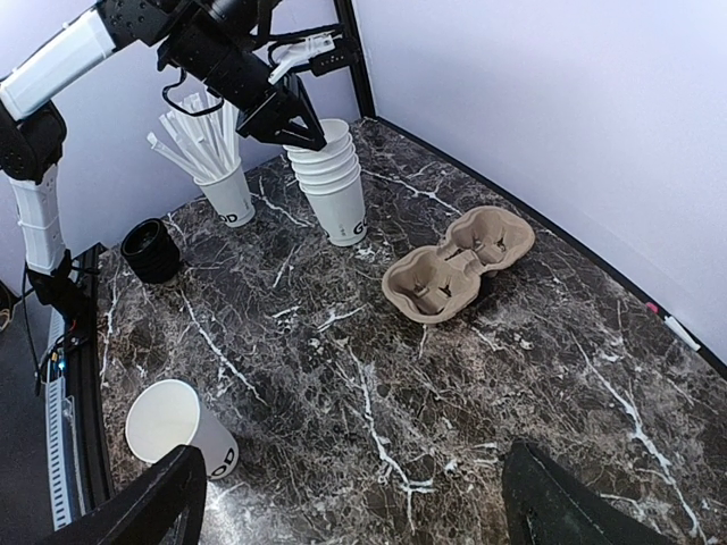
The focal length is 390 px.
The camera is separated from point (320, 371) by 0.45 m.
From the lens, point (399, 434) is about 0.38 m away.
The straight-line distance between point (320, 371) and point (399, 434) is 0.12 m.
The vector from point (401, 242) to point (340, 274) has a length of 0.10 m.
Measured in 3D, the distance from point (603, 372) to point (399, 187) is 0.44 m.
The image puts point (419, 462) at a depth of 0.36 m.
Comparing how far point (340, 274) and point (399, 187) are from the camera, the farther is point (399, 187).
